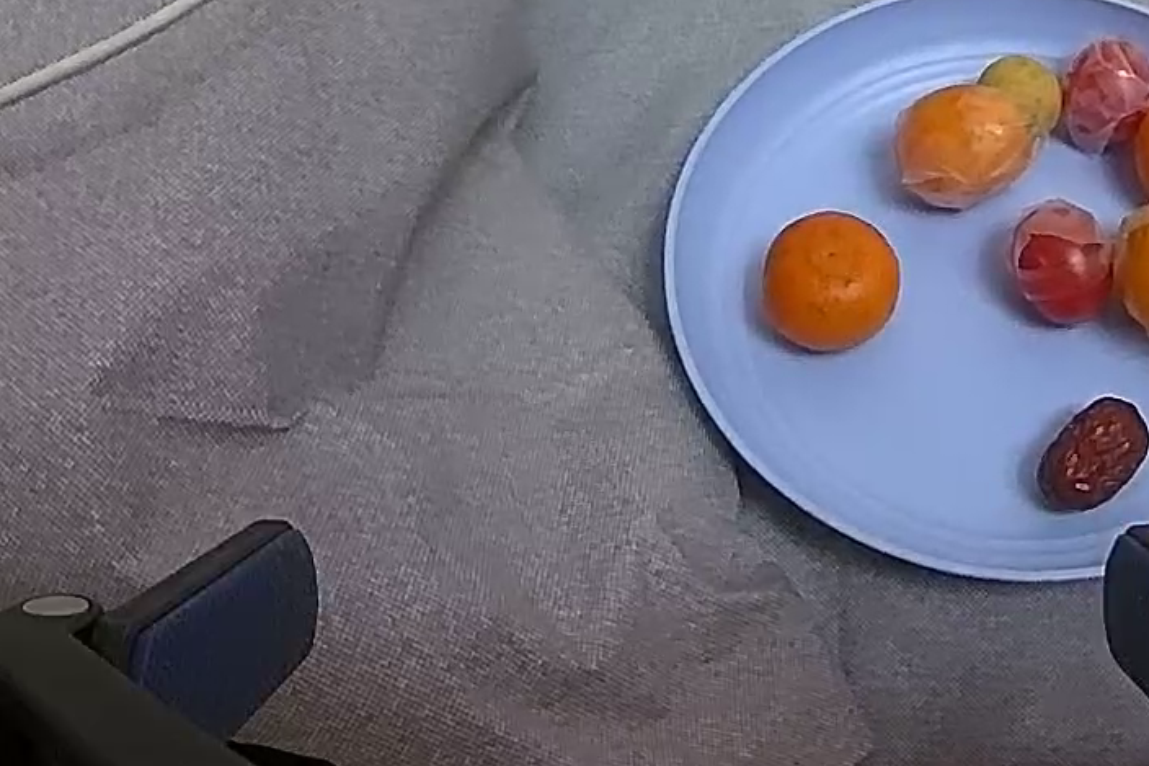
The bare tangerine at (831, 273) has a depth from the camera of 0.32 m.
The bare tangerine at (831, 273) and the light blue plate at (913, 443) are 0.05 m apart.
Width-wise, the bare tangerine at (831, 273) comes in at 0.04 m.
